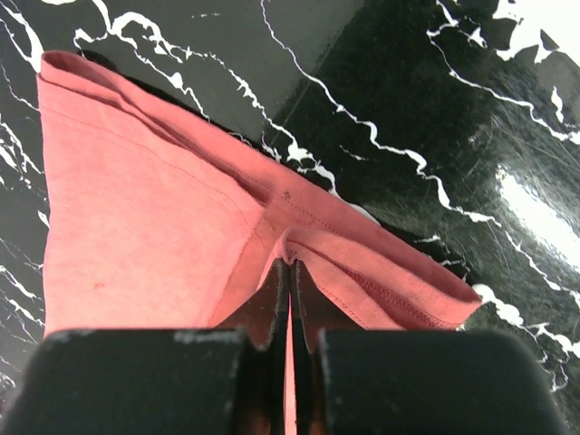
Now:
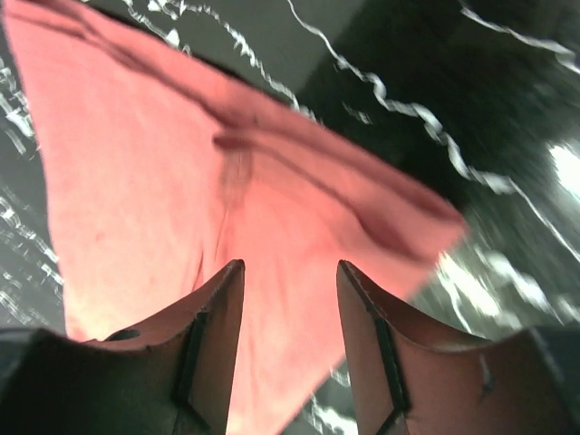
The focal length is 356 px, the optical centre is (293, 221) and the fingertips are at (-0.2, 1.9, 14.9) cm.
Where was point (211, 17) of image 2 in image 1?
[217, 62]
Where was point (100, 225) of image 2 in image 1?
[101, 274]
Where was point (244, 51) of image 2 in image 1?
[247, 94]
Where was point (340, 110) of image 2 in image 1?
[336, 150]
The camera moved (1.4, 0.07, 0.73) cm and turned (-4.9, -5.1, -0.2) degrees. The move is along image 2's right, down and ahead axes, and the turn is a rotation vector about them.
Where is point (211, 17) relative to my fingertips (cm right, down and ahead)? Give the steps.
Same point in image 1: (217, 62)
Lens distortion: small
With the camera's turn undone = (217, 62) rotated by (4.9, 5.1, 0.2) degrees = (248, 26)
Disparity in x = 248 - 211 = 37 px
Pixels from centre = 248 - 293 = -45 px
Depth = (focal length * move right - pixels from centre * move ahead) / disparity = (356 * 1.4 - (-45) * 0.73) / 37 = (498.4 - (-32.85)) / 37 = 531.25 / 37 = 14.4 cm
Right of the camera = (x - centre x) * depth / focal length = (211 - 293) * 14.4 / 356 = -3.3 cm
Down from the camera = (y - centre y) * depth / focal length = (17 - 221) * 14.4 / 356 = -8.3 cm
From the fingertips = (right, down, depth) - fingertips = (-3.3, -8.3, 14.4) - (-0.2, 1.9, 14.9) = (-3.1, -10.2, -0.5) cm
Between the fingers? no
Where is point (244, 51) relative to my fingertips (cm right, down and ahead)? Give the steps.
Same point in image 1: (247, 94)
Lens distortion: small
With the camera's turn undone = (247, 94) rotated by (4.9, 5.1, 0.2) degrees = (278, 60)
Disparity in x = 278 - 244 = 34 px
Pixels from centre = 278 - 293 = -15 px
Depth = (focal length * move right - pixels from centre * move ahead) / disparity = (356 * 1.4 - (-15) * 0.73) / 34 = (498.4 - (-10.95)) / 34 = 509.35 / 34 = 15.0 cm
Right of the camera = (x - centre x) * depth / focal length = (244 - 293) * 15.0 / 356 = -2.1 cm
Down from the camera = (y - centre y) * depth / focal length = (51 - 221) * 15.0 / 356 = -7.2 cm
From the fingertips = (right, down, depth) - fingertips = (-2.1, -7.2, 15.0) - (-0.2, 1.9, 14.9) = (-1.9, -9.1, 0.1) cm
Between the fingers? no
